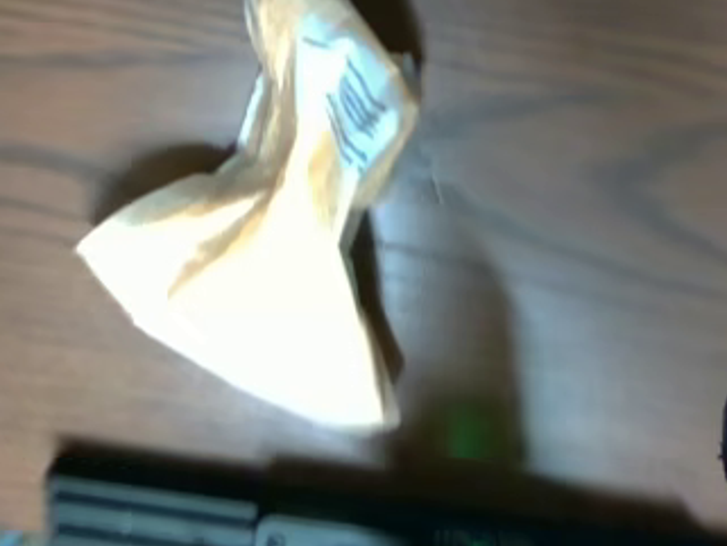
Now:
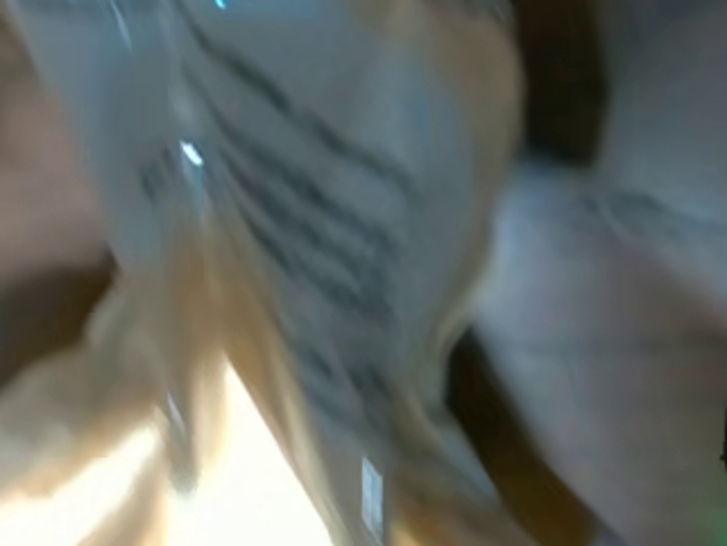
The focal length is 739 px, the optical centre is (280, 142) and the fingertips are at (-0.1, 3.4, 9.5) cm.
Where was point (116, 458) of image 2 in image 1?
[230, 209]
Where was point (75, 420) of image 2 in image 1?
[210, 195]
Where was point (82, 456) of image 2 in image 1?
[214, 206]
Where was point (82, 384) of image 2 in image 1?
[213, 185]
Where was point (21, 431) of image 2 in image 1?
[187, 194]
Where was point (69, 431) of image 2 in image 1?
[207, 198]
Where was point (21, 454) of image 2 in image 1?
[187, 201]
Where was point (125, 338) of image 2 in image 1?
[239, 173]
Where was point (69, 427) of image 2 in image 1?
[207, 196]
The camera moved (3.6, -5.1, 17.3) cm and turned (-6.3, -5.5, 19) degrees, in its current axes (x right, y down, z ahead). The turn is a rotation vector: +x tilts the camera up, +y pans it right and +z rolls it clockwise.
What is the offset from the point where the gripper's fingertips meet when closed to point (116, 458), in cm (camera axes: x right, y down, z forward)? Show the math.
Match in image 1: (230, 209)
Lens distortion: small
Without the rotation = (230, 209) rotated by (6.3, 5.5, -19) degrees = (311, 130)
Disparity in y = 130 - 458 = -328 px
Pixels from centre = 130 - 142 = -12 px
Depth = (focal length * move down - pixels from centre * move ahead) / disparity = (739 * (-5.1) - (-12) * 17.3) / (-328) = (-3768.9 - (-207.6)) / (-328) = -3561.3 / (-328) = 10.9 cm
Right of the camera = (x - centre x) * depth / focal length = (116 - 280) * 10.9 / 739 = -2.4 cm
Down from the camera = (y - centre y) * depth / focal length = (458 - 142) * 10.9 / 739 = 4.7 cm
Offset = (right, down, depth) - fingertips = (-2.4, 4.7, 10.9) - (-0.1, 3.4, 9.5) = (-2.3, 1.3, 1.4) cm
Would closing now pinch that exact spot? no
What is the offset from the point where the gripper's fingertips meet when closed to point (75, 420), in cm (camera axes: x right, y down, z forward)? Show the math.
Match in image 1: (210, 195)
Lens distortion: small
Without the rotation = (210, 195) rotated by (6.3, 5.5, -19) degrees = (288, 123)
Disparity in y = 123 - 420 = -297 px
Pixels from centre = 123 - 142 = -19 px
Depth = (focal length * move down - pixels from centre * move ahead) / disparity = (739 * (-5.1) - (-19) * 17.3) / (-297) = (-3768.9 - (-328.7)) / (-297) = -3440.2 / (-297) = 11.6 cm
Right of the camera = (x - centre x) * depth / focal length = (75 - 280) * 11.6 / 739 = -3.2 cm
Down from the camera = (y - centre y) * depth / focal length = (420 - 142) * 11.6 / 739 = 4.4 cm
Offset = (right, down, depth) - fingertips = (-3.2, 4.4, 11.6) - (-0.1, 3.4, 9.5) = (-3.1, 1.0, 2.1) cm
Would closing now pinch that exact spot? no
